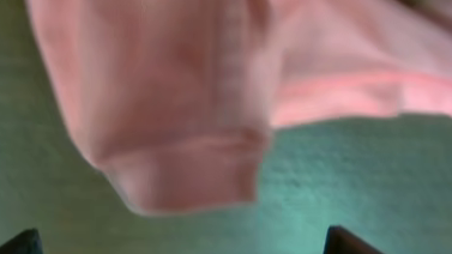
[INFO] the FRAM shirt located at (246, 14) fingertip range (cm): 7.9
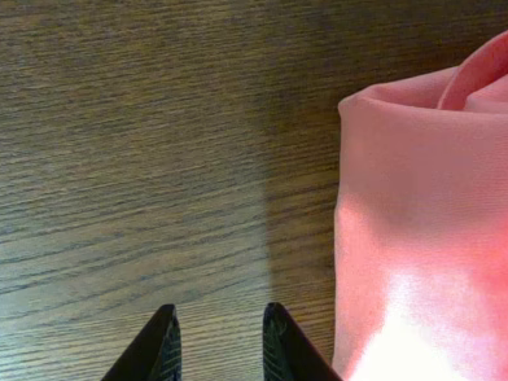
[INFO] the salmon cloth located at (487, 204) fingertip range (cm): 7.0
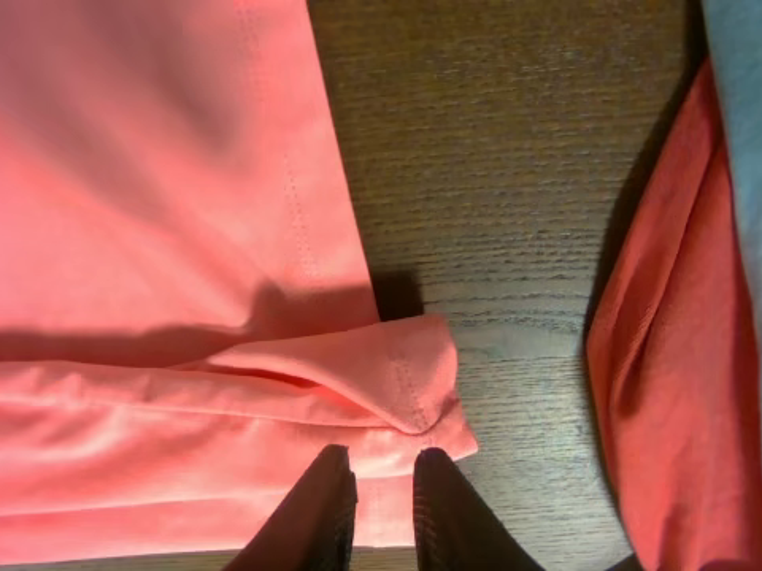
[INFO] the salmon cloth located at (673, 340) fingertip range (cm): 10.7
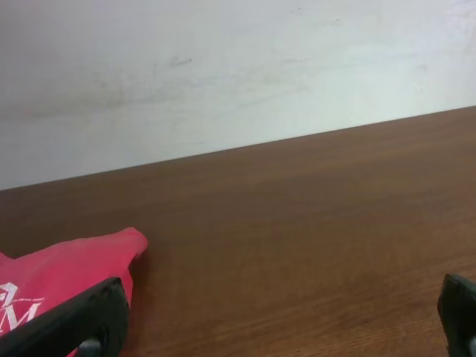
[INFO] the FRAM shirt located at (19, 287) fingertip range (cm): 31.8
